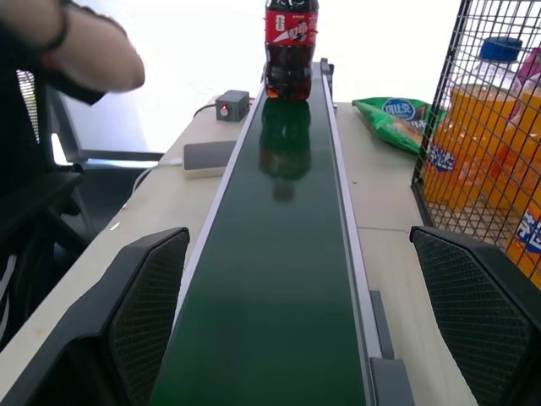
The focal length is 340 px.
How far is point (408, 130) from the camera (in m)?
0.48
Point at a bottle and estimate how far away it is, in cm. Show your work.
Position in the image: (290, 46)
Edges: (266, 50), (314, 50)
Apparent span = 314 − 266 = 48 px
Real span ≈ 5.5 cm
Distance from the camera = focal length × real span ÷ apparent span = 340 × 5.5 ÷ 48 = 39.0 cm
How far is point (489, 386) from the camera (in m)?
0.07
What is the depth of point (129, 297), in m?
0.06
